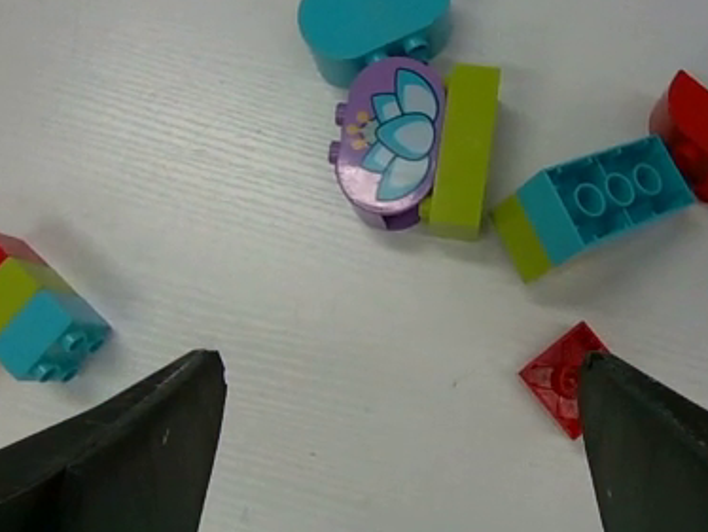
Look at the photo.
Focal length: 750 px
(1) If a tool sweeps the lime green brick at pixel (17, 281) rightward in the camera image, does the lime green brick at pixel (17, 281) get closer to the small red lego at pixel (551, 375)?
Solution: Yes
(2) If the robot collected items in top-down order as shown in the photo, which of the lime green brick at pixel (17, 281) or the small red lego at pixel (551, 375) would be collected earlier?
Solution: The lime green brick
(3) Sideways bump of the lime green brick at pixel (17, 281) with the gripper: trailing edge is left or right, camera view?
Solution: Right
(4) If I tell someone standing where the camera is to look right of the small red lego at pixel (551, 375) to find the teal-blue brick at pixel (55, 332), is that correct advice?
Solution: No
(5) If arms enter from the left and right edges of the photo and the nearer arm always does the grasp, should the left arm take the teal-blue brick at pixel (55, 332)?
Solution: Yes
